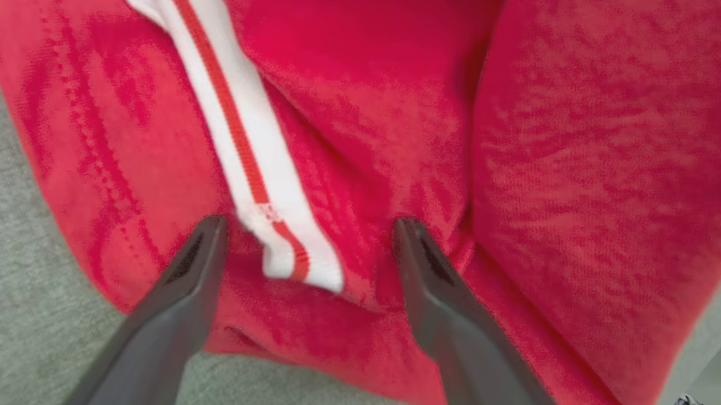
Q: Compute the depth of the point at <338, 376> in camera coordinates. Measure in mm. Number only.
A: 111
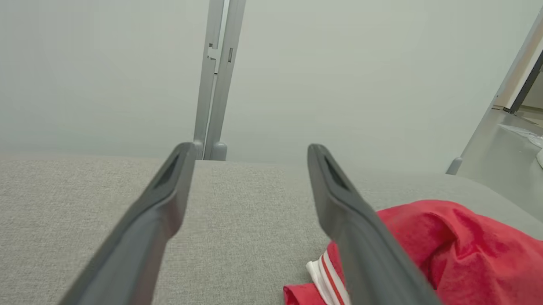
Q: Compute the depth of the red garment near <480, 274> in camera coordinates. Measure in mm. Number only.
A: 202
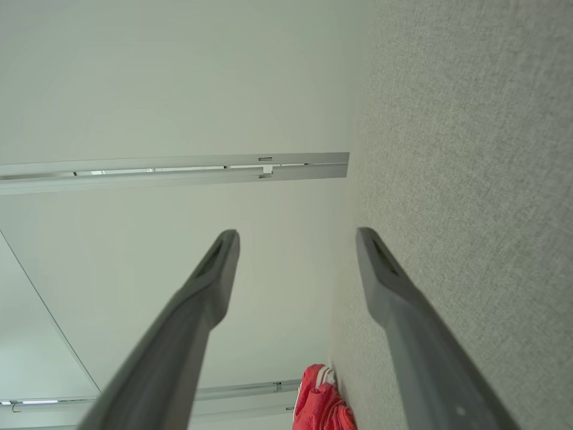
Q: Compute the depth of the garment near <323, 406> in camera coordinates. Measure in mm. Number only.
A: 470
